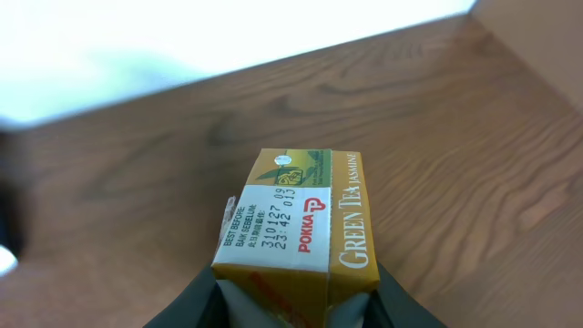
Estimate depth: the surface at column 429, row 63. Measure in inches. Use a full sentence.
The distance from the camera to the surface at column 429, row 63 is 19 in.
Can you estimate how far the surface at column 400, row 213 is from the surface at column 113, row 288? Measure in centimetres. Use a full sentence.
A straight line from the surface at column 113, row 288 to the surface at column 400, row 213 would be 30 cm long.
